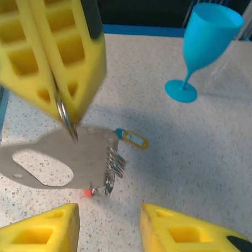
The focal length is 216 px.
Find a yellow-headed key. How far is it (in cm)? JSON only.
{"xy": [133, 139], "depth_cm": 38.3}
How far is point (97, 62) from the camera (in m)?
0.090
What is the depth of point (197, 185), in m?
0.342
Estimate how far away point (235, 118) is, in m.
0.448
